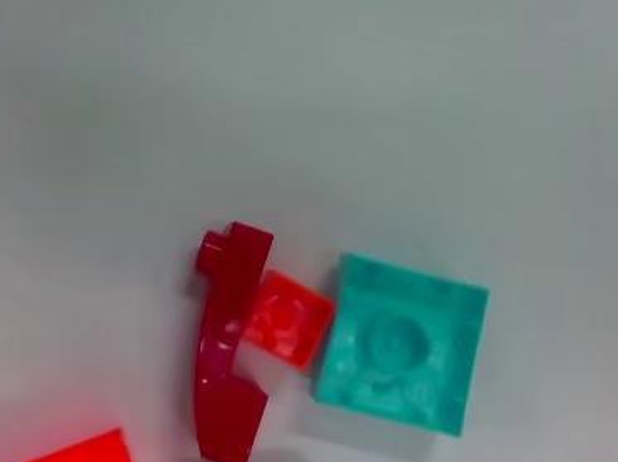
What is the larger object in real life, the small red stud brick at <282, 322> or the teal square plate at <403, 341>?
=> the teal square plate
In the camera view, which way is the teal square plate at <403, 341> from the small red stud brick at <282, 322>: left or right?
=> right
